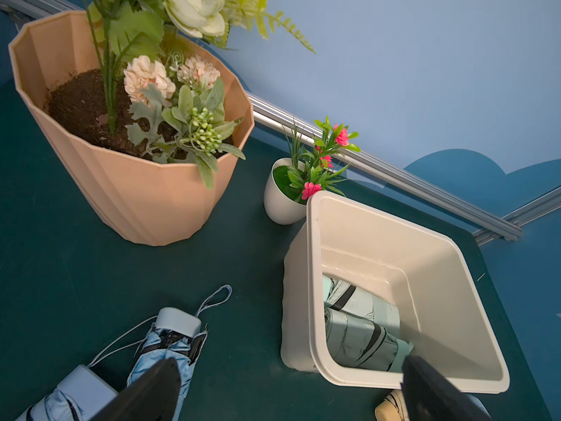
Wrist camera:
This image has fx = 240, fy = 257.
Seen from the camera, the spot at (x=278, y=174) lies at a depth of 397 millimetres.
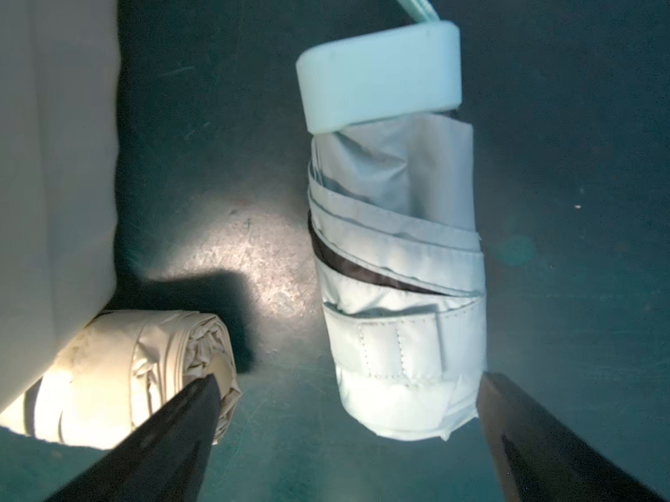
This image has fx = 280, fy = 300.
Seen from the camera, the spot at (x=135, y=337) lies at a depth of 128 millimetres.
